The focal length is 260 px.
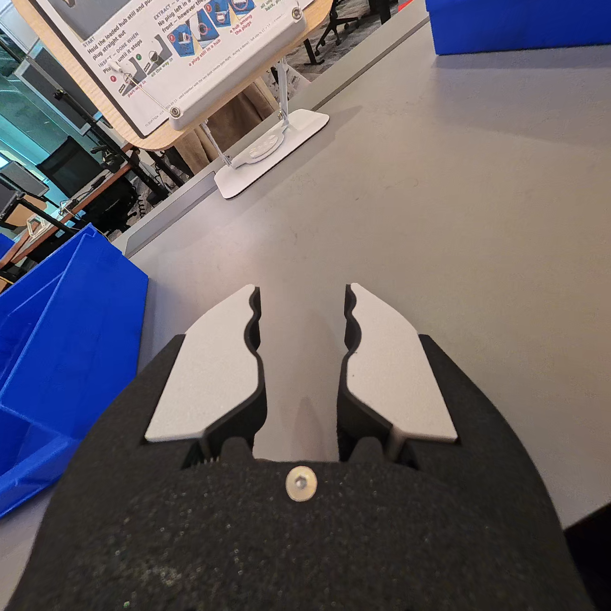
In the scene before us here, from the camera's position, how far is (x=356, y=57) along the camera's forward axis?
1.793ft

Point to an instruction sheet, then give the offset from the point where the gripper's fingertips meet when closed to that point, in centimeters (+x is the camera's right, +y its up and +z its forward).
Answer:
(185,56), offset (-14.9, 30.2, 17.8)

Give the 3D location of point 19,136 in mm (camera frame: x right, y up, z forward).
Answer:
(-4702, 2776, 4215)

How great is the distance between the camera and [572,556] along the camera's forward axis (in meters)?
0.100

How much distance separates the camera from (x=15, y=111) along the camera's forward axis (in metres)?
4.087

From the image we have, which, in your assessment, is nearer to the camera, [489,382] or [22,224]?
[489,382]

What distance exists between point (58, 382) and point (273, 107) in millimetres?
1699

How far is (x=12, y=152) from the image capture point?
13.792ft

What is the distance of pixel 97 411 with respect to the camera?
0.225 meters

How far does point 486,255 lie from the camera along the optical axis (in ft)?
0.580

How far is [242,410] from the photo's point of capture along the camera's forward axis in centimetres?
6.7

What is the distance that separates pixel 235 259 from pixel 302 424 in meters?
0.225

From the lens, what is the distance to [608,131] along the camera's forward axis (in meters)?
0.185

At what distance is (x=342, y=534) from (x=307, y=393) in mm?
143

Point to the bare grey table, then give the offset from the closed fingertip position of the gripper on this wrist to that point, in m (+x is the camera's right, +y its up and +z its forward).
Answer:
(413,214), offset (0.097, 0.071, 0.085)

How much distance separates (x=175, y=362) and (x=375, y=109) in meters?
0.447

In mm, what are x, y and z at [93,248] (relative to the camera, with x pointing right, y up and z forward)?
(-274, 73, 331)

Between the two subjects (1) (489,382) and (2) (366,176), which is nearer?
(1) (489,382)

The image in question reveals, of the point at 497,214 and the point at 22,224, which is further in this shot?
the point at 22,224
